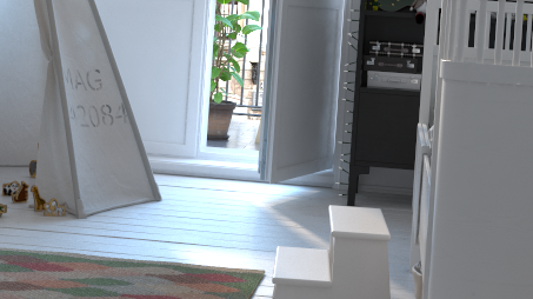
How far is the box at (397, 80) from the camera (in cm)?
426.5
